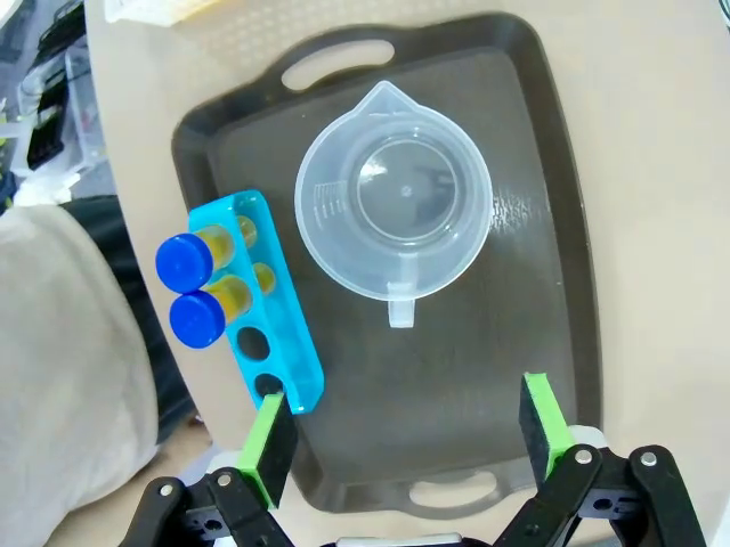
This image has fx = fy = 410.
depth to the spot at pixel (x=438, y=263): 9.2 inches
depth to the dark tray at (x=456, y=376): 13.2 inches
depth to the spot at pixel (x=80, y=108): 44.4 inches
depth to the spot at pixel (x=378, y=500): 14.4 inches
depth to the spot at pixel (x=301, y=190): 7.6 inches
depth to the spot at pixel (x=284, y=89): 11.3 inches
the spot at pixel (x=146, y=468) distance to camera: 18.0 inches
